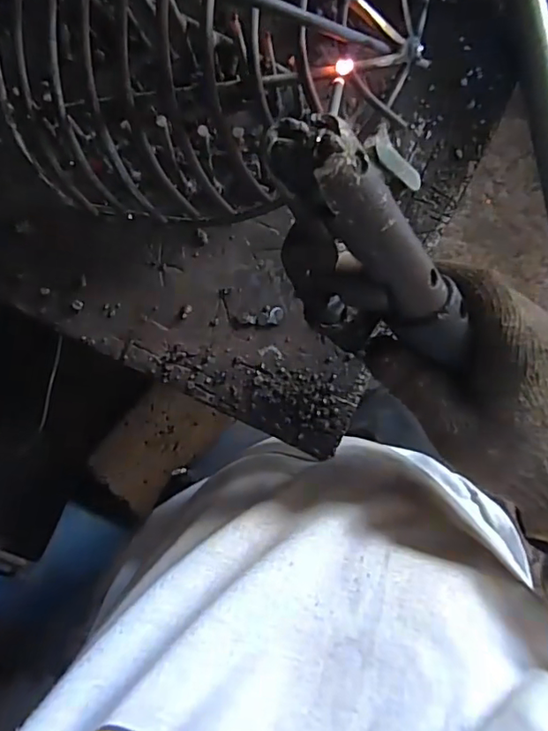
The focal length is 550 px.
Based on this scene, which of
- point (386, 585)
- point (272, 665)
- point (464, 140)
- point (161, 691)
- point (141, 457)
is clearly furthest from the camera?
point (141, 457)

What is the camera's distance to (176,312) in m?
0.36

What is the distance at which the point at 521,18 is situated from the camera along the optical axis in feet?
1.06

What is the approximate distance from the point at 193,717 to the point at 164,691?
16 millimetres

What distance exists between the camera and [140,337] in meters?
0.36

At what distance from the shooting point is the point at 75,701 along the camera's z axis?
0.21m

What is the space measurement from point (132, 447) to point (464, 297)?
96.8 cm

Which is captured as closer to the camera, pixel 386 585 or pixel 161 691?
pixel 161 691

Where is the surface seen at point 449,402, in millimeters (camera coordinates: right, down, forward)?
(86, 16, 276)

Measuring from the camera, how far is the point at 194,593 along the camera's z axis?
0.26 meters

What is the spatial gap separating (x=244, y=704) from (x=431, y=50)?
375 millimetres

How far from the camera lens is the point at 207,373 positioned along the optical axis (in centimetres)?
36.8

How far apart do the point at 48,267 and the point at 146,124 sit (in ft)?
0.38

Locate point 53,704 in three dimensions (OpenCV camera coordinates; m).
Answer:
(-0.080, 0.120, 0.210)

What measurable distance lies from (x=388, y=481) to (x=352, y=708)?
5.09 inches

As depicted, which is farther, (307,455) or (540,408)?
(307,455)

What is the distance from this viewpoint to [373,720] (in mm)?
240

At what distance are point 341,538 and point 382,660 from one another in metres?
0.06

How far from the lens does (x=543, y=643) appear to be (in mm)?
301

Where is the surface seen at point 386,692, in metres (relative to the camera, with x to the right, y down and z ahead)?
(0.047, 0.136, 0.251)

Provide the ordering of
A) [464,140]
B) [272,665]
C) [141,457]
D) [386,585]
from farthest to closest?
1. [141,457]
2. [464,140]
3. [386,585]
4. [272,665]

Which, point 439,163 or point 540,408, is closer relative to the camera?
point 540,408

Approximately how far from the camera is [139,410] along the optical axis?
3.731ft
